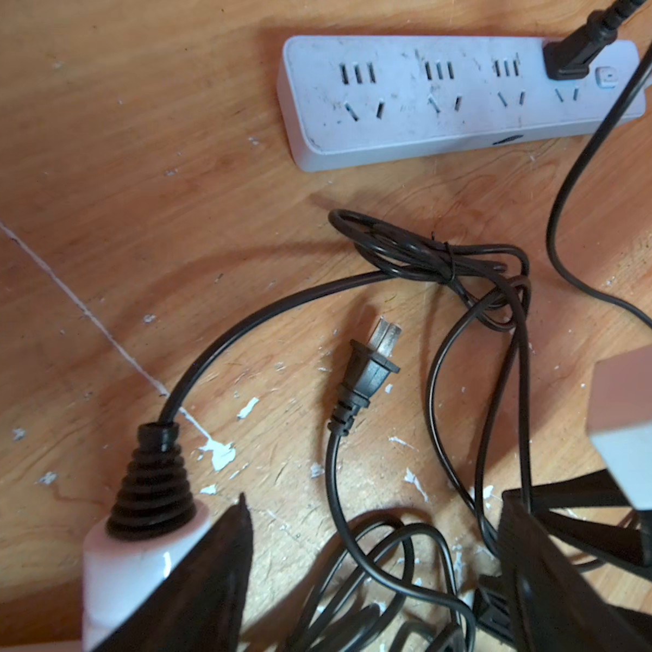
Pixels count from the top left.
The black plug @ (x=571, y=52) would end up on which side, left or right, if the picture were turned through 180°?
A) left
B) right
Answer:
A
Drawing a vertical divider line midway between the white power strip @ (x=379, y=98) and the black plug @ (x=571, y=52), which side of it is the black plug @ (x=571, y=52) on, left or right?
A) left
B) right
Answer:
B
